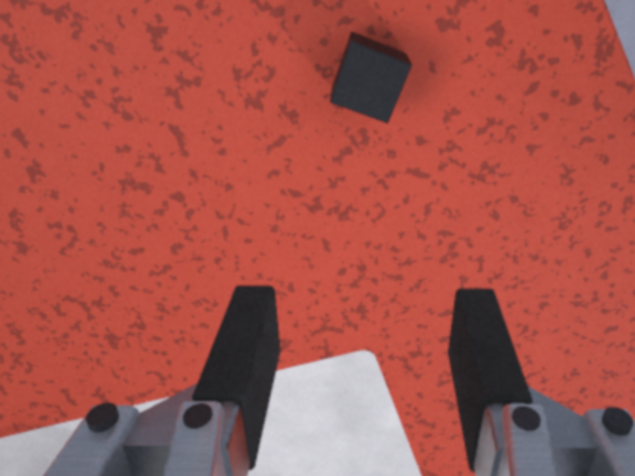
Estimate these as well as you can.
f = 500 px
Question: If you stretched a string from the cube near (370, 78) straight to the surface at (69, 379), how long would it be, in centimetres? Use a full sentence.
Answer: In the real scene, the cube near (370, 78) and the surface at (69, 379) are separated by 27.7 centimetres, point to point.

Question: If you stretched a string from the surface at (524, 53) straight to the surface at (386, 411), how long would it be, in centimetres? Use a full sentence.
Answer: In the real scene, the surface at (524, 53) and the surface at (386, 411) are separated by 24.9 centimetres, point to point.

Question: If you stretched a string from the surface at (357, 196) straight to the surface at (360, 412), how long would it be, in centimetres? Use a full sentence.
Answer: In the real scene, the surface at (357, 196) and the surface at (360, 412) are separated by 16.8 centimetres, point to point.

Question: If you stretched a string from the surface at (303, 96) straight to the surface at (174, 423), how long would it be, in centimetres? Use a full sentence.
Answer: In the real scene, the surface at (303, 96) and the surface at (174, 423) are separated by 18.2 centimetres, point to point.

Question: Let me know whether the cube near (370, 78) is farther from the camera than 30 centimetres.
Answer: no

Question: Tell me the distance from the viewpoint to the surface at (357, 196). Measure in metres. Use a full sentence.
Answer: Seen from the camera, the surface at (357, 196) lies at a depth of 0.264 metres.

